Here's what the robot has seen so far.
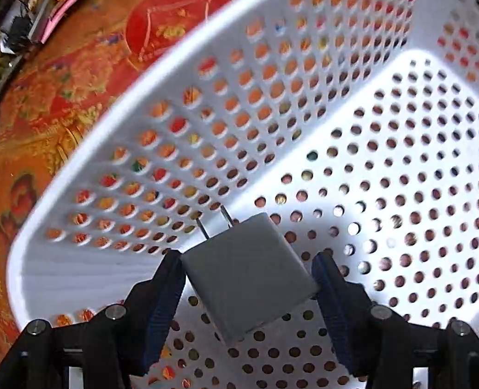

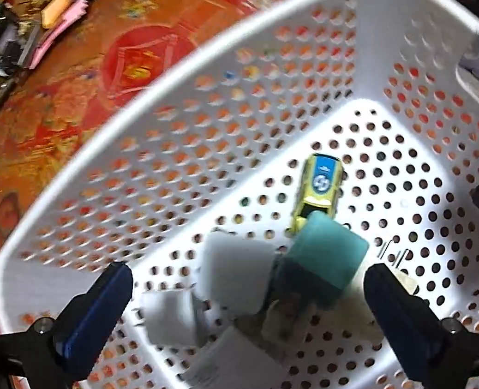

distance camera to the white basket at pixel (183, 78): 5.0 inches.
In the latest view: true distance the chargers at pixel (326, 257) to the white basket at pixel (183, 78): 5.2 inches.
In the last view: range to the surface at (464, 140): 5.9 inches.
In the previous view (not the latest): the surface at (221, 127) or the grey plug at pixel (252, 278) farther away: The surface at (221, 127).
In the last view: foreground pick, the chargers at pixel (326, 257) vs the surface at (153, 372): The chargers at pixel (326, 257).
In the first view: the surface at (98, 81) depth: 10.9 inches.
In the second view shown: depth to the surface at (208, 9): 12.2 inches.
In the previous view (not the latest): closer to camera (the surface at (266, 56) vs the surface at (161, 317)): The surface at (161, 317).
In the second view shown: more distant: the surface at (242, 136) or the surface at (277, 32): The surface at (242, 136).
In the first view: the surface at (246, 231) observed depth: 4.8 inches.
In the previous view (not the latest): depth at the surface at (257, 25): 3.7 inches.
